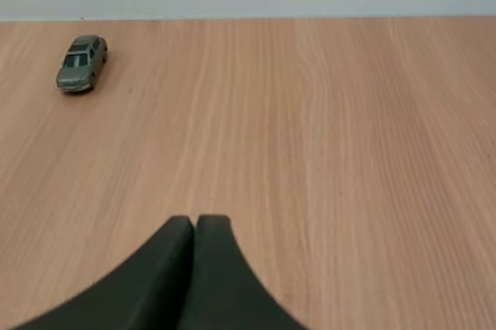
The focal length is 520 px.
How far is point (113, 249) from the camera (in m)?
0.271
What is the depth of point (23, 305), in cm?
24.5
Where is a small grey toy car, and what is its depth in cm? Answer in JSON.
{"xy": [85, 58], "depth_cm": 39.5}
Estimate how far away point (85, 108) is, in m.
0.375
